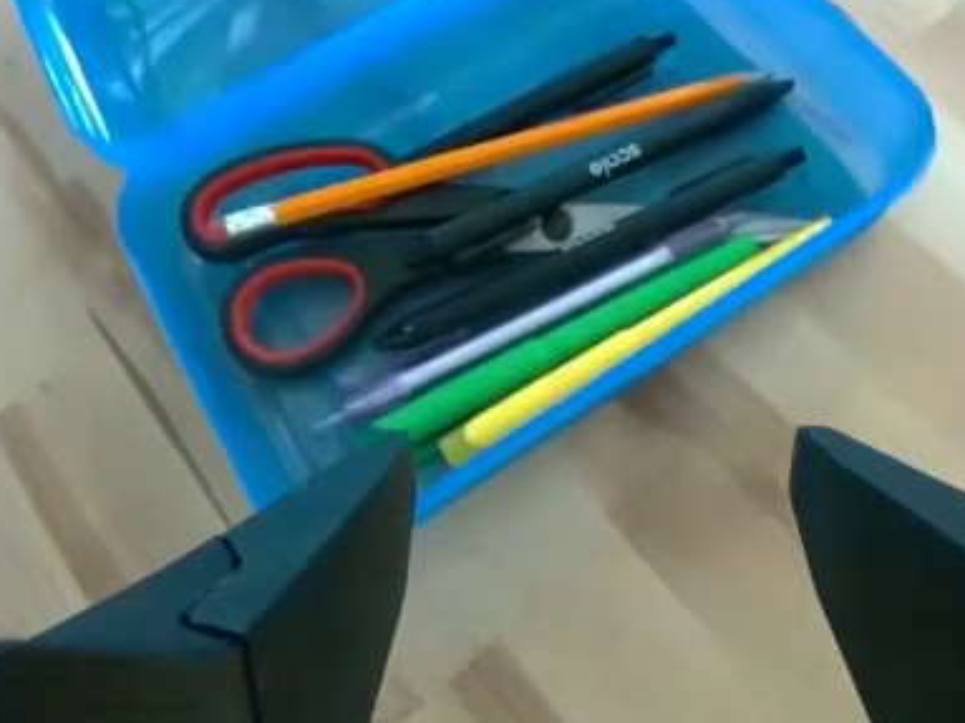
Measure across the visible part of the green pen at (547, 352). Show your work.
True span ≈ 12.0 cm
Endpoints: (399, 432), (757, 240)
Apparent span = √((757 − 399)² + (432 − 240)²) = 406 px
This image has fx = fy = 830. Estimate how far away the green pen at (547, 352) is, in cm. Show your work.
Distance = focal length × true span / apparent span = 830 × 12.0 / 406 = 24.5 cm
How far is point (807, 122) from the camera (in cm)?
27.3
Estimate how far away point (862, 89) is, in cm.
25.3
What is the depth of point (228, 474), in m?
0.24
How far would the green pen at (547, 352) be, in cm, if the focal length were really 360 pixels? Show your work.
Distance = focal length × true span / apparent span = 360 × 12.0 / 406 = 10.6 cm
